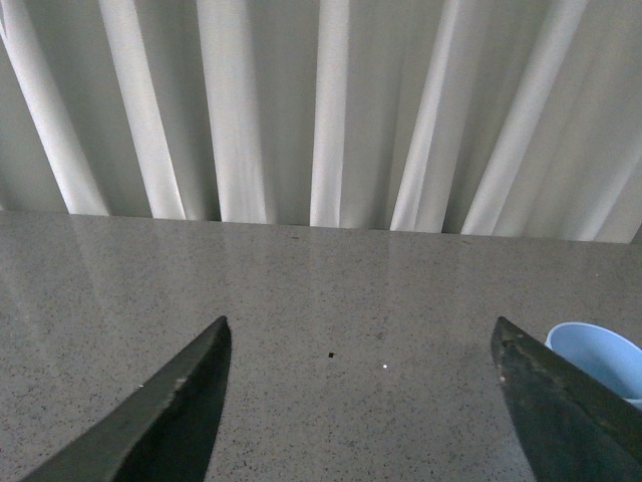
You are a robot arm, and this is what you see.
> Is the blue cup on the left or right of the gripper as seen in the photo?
Right
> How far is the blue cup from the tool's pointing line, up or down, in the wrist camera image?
0.177 meters down
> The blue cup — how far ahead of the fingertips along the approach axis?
0.169 meters
